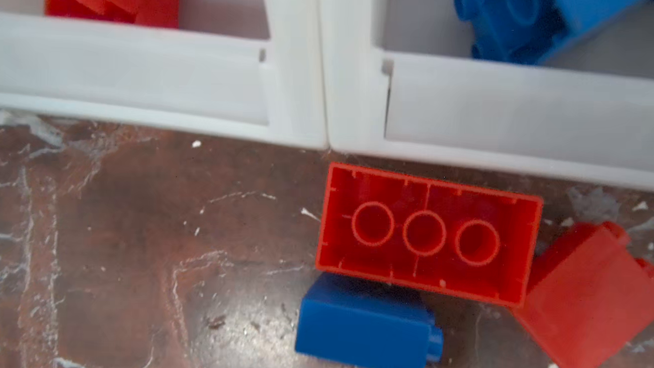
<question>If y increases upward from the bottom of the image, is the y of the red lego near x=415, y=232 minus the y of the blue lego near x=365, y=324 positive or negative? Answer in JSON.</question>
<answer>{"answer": "positive"}</answer>
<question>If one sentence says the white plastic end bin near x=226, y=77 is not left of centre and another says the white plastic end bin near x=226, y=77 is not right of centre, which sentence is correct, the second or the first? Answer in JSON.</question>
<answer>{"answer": "the second"}</answer>
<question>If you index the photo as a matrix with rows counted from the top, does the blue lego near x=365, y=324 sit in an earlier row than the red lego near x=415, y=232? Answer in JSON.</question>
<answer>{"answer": "no"}</answer>
